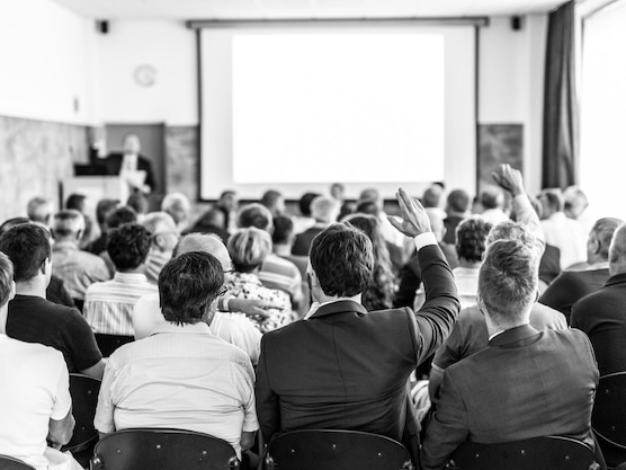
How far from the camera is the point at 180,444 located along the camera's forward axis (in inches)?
96.2

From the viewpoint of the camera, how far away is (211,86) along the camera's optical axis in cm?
1188

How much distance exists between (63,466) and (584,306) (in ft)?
6.78

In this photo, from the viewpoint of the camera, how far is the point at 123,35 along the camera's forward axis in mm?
11914

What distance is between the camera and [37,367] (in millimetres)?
2323

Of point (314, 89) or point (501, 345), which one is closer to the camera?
point (501, 345)

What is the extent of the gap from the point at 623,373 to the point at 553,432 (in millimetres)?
520

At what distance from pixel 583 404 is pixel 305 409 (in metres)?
0.86

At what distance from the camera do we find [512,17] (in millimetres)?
11789

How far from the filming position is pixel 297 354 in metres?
2.51

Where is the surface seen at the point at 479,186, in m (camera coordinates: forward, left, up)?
(11.96, -2.45, 0.71)

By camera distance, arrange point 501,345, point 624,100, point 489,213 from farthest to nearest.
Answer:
point 624,100
point 489,213
point 501,345

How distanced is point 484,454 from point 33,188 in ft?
28.1

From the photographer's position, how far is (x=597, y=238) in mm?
4051

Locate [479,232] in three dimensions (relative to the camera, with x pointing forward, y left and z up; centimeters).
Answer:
(399, -82, 1)

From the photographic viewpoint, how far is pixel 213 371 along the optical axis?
261 centimetres

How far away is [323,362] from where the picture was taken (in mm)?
2500

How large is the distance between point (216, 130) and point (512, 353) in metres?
9.91

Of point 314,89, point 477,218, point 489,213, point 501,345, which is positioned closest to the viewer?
point 501,345

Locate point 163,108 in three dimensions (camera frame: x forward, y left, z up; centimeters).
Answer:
(1198, 219, 185)

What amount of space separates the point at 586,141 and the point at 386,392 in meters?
9.07

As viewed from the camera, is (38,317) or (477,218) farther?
(477,218)

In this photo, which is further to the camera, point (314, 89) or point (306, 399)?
point (314, 89)
